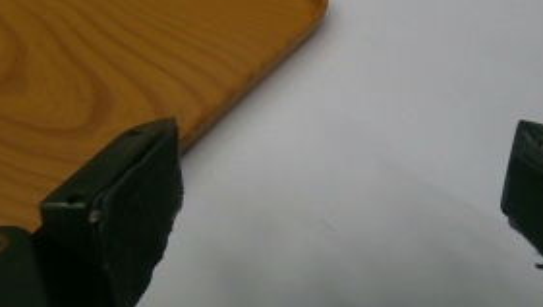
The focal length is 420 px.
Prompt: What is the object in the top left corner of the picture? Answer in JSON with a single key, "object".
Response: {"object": "a wooden board or tray"}

Prompt: Depth reading at the spot at (410, 277) in centimeters? Round it.
Response: 14cm

Prompt: I want to know how far the tray near (8, 37) is from the camera. Measure in centimeters. Round it.
Response: 22cm

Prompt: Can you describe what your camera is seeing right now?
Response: I see a brown wooden board or tray with a rounded corner lying on a plain white surface. My dark gripper fingers come into view at the left and right edges, and there is nothing between them but the bare surface.

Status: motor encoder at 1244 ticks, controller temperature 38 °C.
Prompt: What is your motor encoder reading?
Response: My motor encoder reads 1244 ticks.

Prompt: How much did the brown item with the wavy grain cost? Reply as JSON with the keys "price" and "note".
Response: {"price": null, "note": "The photo can't show what it cost."}

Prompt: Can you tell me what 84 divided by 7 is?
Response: 84 divided by 7 is 12.

Prompt: Work out how far the spot at (406, 180) is from the camera's viewpoint. Measure in centimeters. Round it.
Response: 16cm

Prompt: I'm wondering how far the spot at (196, 180) is from the spot at (447, 226). Measure in centimeters. Round it.
Response: 10cm

